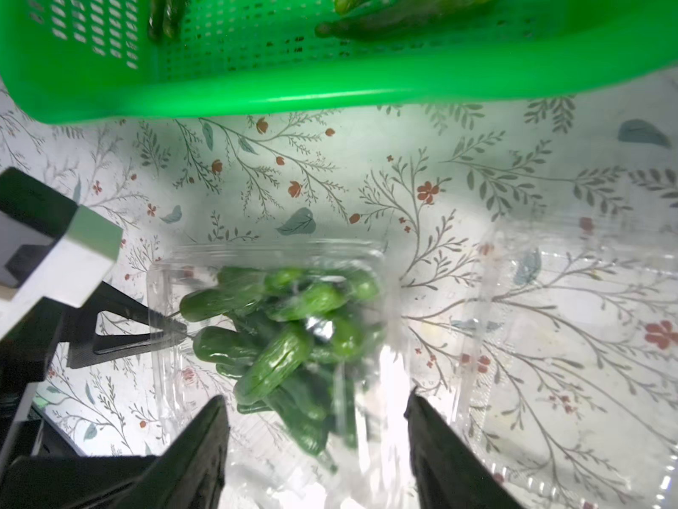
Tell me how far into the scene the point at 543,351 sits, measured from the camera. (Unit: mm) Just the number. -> 181
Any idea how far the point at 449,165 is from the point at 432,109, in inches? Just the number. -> 1.4
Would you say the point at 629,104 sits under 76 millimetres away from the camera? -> no
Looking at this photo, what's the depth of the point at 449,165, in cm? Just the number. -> 18.7
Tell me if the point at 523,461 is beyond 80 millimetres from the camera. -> yes
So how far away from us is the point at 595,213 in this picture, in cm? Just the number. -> 16.8
